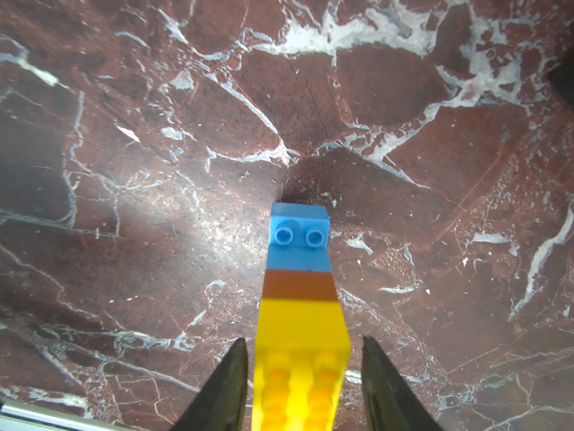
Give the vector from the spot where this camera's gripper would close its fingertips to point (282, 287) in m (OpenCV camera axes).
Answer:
(-0.009, -0.020, 0.011)

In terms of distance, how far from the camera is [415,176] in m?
0.175

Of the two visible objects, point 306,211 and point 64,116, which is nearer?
point 306,211

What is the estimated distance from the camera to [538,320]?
0.753 ft

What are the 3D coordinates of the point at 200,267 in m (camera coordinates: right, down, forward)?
(-0.070, 0.040, 0.205)

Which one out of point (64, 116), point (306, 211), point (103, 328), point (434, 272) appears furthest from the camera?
point (103, 328)

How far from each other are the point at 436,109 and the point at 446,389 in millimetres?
289

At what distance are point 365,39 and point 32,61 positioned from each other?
198mm

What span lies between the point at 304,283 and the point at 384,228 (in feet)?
0.361

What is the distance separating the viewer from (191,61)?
0.492 feet

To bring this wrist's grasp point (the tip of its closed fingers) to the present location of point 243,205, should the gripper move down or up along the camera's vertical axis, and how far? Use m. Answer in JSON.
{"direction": "up", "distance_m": 0.056}

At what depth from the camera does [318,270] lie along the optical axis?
0.117 meters

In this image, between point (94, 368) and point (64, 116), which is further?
point (94, 368)

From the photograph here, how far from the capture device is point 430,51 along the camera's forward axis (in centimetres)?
14.5

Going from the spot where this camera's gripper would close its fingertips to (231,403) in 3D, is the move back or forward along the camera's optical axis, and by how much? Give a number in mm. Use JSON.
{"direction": "back", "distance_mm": 18}

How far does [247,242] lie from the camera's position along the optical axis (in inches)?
7.73

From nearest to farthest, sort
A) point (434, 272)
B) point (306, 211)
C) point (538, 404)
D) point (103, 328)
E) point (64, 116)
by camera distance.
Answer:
point (306, 211) < point (64, 116) < point (434, 272) < point (103, 328) < point (538, 404)

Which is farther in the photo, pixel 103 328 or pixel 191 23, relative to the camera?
pixel 103 328

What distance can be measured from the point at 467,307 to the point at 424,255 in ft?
0.260

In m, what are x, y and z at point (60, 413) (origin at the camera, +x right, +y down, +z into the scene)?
(-0.235, 0.193, 0.273)

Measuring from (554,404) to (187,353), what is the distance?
44.3 centimetres

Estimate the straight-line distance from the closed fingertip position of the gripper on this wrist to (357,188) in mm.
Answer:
117

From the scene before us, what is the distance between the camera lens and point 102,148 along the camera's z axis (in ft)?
0.558

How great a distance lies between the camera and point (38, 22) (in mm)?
144

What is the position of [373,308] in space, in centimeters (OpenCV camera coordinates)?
(8.2, 8.1, 22.2)

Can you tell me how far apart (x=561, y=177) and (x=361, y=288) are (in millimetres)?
178

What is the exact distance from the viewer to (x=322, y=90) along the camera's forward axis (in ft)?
0.506
